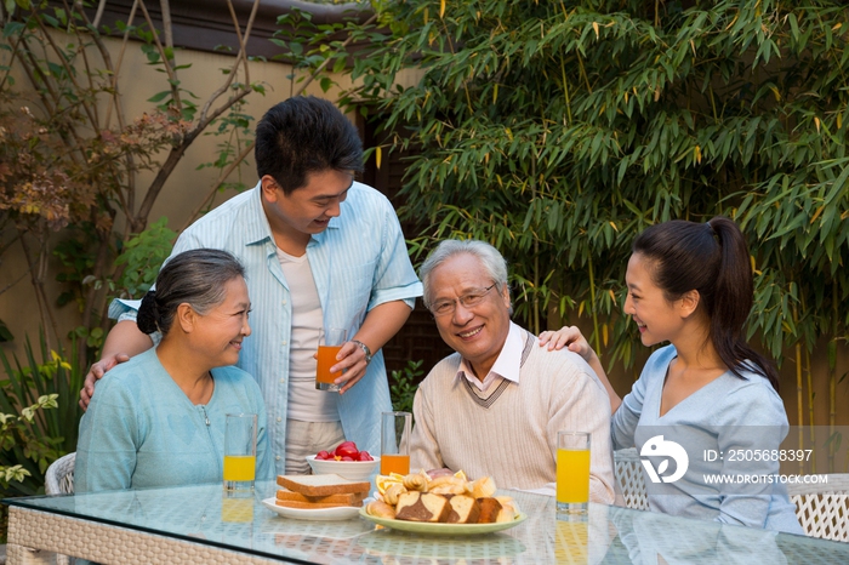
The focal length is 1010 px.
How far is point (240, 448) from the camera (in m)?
2.11
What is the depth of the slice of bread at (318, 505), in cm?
188.4
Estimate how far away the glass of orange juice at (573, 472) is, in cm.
191.0
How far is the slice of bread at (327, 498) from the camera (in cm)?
189.7
